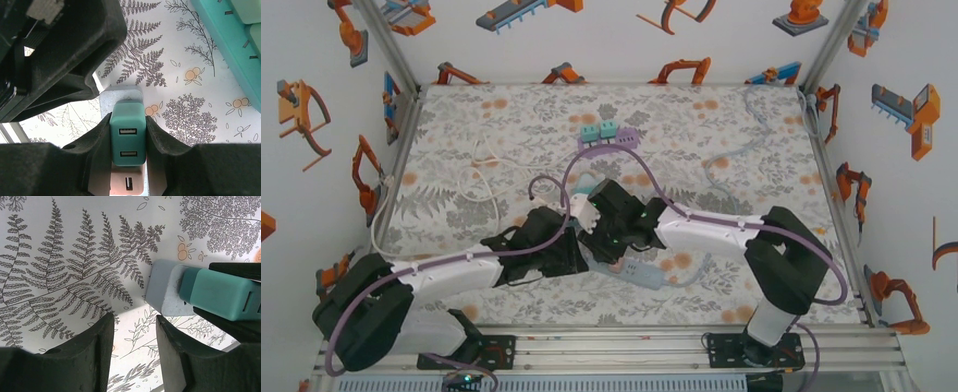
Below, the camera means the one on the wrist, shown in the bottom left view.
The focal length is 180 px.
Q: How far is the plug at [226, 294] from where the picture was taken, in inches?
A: 4.1
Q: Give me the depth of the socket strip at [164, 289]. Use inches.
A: 5.4
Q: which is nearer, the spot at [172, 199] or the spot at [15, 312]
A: spot at [15, 312]
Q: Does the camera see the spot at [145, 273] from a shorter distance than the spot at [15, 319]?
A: nope
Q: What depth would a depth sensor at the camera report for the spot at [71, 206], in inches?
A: 4.3
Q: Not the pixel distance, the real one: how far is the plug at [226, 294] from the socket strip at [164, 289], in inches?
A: 1.8
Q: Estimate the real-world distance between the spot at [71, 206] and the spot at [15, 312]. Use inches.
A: 3.0
